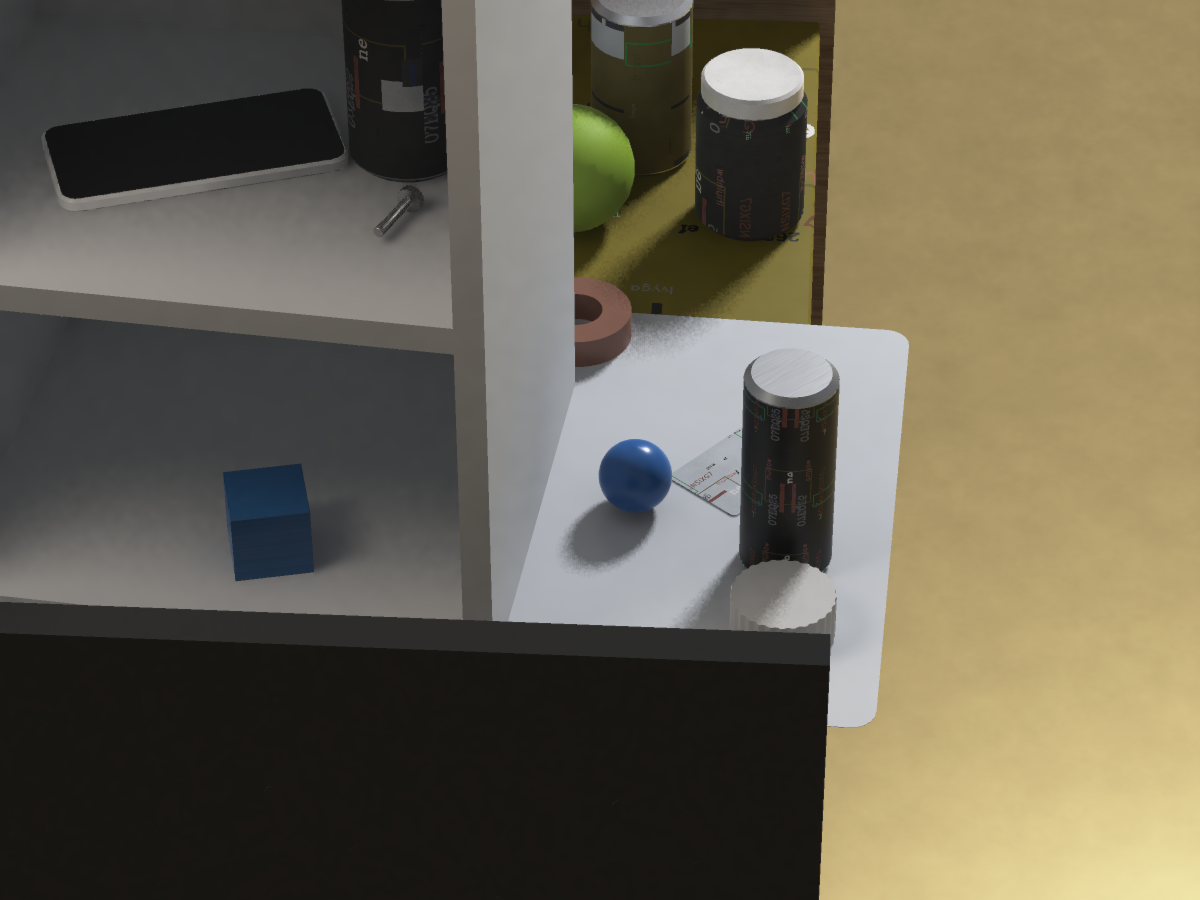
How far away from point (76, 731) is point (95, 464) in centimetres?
59.1

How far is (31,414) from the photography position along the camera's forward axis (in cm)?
221.8

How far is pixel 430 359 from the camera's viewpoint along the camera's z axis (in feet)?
7.413

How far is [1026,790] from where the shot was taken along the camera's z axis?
10.664 feet

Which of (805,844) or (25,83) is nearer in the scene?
(805,844)

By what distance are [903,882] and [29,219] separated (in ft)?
4.540

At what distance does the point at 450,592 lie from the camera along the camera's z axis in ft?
6.853

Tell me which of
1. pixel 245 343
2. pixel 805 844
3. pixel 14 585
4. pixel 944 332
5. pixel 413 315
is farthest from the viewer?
pixel 944 332

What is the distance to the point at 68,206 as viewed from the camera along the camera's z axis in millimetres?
2000

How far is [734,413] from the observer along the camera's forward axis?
7.360 ft

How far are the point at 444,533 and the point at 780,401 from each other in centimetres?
22.2

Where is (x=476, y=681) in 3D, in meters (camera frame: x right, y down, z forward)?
(-0.052, 0.098, 1.572)

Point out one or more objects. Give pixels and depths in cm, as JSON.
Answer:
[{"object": "cap", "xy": [783, 599], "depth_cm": 206.4}, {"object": "can", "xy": [788, 458], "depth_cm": 205.7}]

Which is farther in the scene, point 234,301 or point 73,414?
point 73,414

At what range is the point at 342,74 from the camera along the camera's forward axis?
2.109 m

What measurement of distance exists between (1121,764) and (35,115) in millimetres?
1500

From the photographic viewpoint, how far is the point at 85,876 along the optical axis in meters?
1.659

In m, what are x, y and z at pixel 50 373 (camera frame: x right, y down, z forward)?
(-0.332, -0.046, 2.250)
